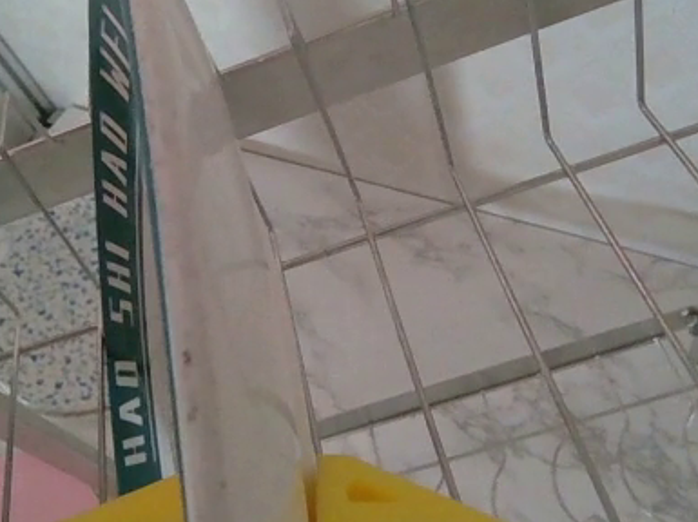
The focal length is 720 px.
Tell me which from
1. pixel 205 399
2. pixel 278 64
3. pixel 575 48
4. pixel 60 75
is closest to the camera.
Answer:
pixel 205 399

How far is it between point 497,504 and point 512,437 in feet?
0.147

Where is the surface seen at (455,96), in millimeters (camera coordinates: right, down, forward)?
(72, -112, 487)

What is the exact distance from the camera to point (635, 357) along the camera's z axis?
19.93 inches

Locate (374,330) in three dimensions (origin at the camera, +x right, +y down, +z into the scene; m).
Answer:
(0.019, 0.054, 0.565)

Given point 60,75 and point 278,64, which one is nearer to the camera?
point 278,64

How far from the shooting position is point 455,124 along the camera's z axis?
0.513 m

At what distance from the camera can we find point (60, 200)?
236 mm

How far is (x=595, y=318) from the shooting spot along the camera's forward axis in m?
0.529

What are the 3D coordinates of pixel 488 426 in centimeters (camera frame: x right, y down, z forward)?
(9.4, 11.2, 50.4)

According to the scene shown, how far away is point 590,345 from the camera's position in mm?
469

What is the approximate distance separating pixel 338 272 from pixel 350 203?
0.070 m

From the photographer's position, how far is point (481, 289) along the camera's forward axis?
562 millimetres

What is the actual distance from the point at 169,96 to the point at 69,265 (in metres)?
0.636

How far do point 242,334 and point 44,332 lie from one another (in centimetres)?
61.3

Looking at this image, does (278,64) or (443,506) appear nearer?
(443,506)

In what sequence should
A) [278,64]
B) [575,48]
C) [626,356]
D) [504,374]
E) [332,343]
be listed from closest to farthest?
[278,64]
[575,48]
[504,374]
[626,356]
[332,343]

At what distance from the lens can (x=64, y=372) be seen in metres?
0.591

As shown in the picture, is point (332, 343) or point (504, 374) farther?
point (332, 343)

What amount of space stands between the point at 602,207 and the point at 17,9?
0.583 m

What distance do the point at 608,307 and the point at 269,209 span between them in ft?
0.974

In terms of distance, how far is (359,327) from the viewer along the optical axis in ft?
1.870

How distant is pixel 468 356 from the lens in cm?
53.6
